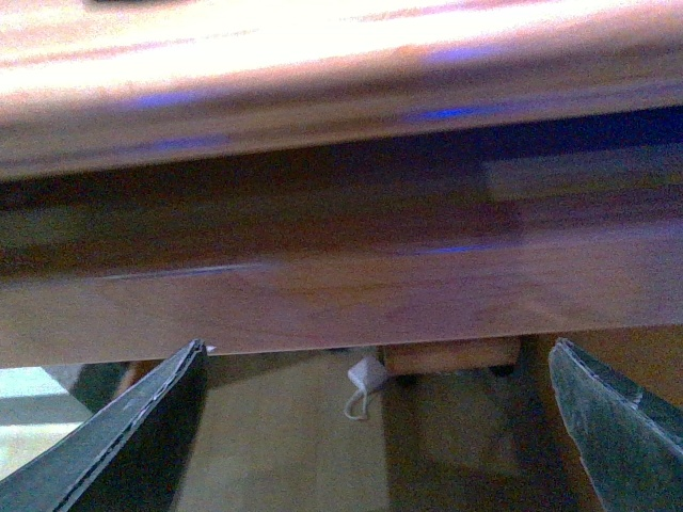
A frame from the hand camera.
Based on this photo, what's the distance between the surface at [575, 366] and the surface at [331, 454]?
(A) 80.0 cm
(B) 17.9 cm
(C) 37.8 cm
-> A
does the surface at [331, 454] sit further than 30 cm away from the lens
(A) No
(B) Yes
-> B
The surface at [615, 225] or the surface at [250, 315]: which one is farther away from the camera?
(A) the surface at [250, 315]
(B) the surface at [615, 225]
-> A
Can you tell how far the surface at [575, 366] is from the camera?
(A) 9.2 cm
(B) 16.8 cm
(C) 5.0 cm
-> A
Give the 3D distance separating the surface at [538, 218] and the surface at [596, 303].
(A) 5.0 cm
(B) 7.0 cm
(C) 2.5 cm
(D) 3.5 cm
-> D
How far is the surface at [229, 290] from me, looking through this camera?
(A) 19.8 cm
(B) 13.4 cm
-> B
